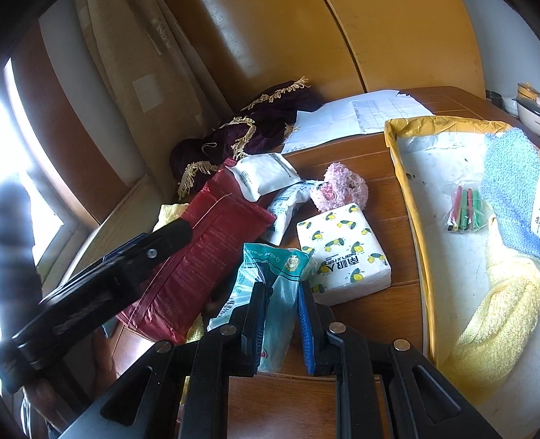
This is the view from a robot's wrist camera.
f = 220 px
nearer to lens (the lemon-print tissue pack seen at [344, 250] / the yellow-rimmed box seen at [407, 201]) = yellow-rimmed box
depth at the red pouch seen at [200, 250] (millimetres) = 184
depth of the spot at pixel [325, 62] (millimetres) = 462
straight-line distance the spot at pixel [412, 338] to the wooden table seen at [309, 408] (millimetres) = 76
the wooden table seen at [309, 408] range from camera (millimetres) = 90
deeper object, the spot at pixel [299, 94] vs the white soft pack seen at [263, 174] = spot at pixel [299, 94]
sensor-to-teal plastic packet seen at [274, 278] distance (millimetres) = 120
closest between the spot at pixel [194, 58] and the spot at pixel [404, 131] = spot at pixel [404, 131]
